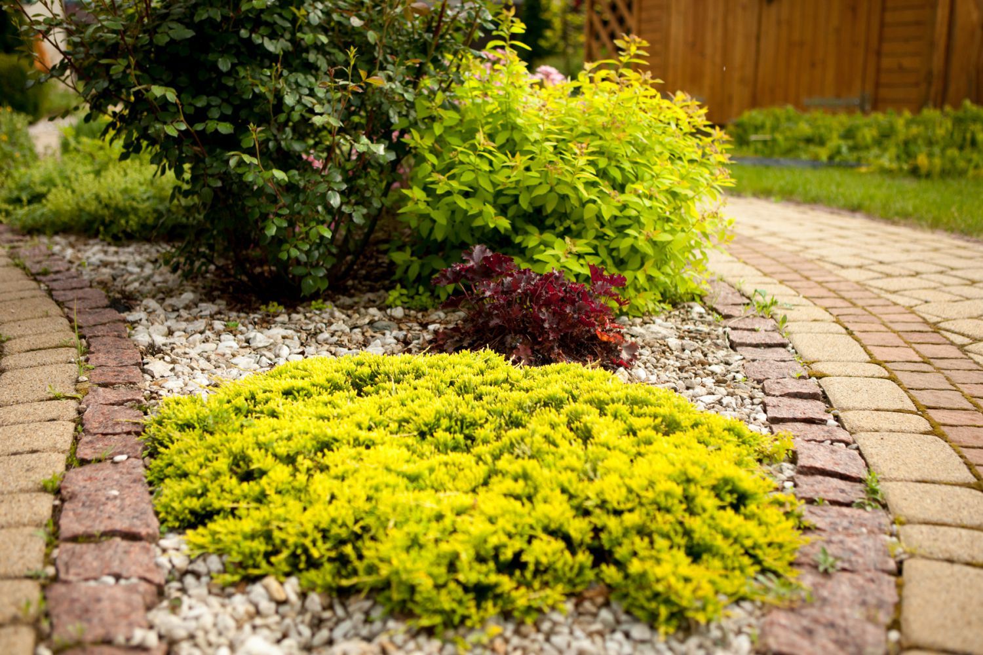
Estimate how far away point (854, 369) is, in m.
2.86
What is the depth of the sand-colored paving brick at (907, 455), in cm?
219.5
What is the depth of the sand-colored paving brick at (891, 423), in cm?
243.2
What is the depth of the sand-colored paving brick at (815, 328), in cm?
330.5
